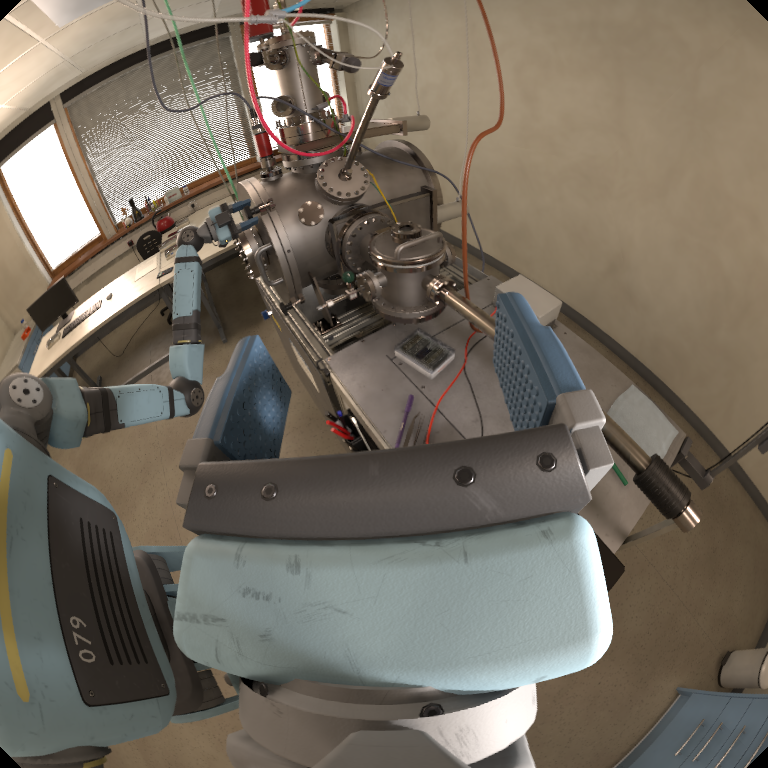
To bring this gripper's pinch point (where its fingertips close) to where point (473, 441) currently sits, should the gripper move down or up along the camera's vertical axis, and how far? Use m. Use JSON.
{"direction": "down", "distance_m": 0.028}

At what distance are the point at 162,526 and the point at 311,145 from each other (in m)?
2.028

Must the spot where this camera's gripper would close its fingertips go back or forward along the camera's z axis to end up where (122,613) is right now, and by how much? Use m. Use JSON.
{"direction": "forward", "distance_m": 0.095}

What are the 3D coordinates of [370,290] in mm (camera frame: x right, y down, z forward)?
(-30, -211, 697)

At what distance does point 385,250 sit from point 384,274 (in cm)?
5.9

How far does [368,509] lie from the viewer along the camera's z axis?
0.198ft

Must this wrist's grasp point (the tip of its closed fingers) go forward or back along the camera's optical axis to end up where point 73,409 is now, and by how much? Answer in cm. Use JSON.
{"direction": "forward", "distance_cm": 21.1}

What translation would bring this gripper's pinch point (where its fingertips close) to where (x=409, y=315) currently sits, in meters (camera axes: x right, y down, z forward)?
(0.063, -0.150, 0.623)

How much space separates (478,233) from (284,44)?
7.884ft

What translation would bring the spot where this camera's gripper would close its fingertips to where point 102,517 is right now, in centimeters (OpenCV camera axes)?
(-40.9, 21.0, 17.5)

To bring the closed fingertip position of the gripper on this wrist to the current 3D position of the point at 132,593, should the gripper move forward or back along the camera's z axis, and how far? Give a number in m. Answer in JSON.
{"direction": "forward", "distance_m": 0.142}

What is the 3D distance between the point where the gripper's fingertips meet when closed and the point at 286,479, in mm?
75

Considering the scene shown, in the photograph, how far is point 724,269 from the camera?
0.914m

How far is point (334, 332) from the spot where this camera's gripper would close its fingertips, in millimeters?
885

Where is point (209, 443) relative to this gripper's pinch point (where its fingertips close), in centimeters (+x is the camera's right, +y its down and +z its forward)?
(-5.3, 3.4, -4.3)

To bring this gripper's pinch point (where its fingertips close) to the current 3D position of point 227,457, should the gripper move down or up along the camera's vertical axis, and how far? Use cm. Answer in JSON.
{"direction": "down", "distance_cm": 4.0}

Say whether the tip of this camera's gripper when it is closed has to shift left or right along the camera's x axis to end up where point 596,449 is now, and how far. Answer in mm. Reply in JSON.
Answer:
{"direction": "right", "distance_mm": 53}

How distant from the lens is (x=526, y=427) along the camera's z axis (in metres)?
0.095

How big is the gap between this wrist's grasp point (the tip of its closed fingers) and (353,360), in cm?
71.5

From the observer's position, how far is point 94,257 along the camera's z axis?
6.962 feet
